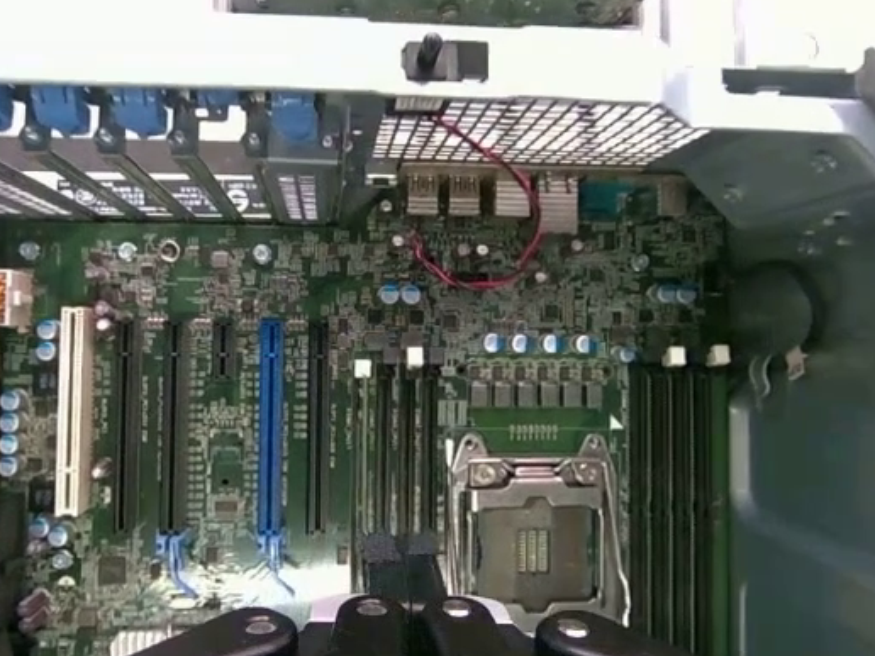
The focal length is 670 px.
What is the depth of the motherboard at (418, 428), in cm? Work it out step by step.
Physical size ≈ 31.6 cm
Opposite edges: (4, 457), (723, 408)
Size in the image = √((723 − 4)² + (457 − 408)²) = 721 px
Depth = focal length × physical size / size in the image = 670 × 31.6 / 721 = 29.4 cm
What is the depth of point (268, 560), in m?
0.285
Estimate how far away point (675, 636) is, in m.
0.295
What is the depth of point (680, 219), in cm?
30.9
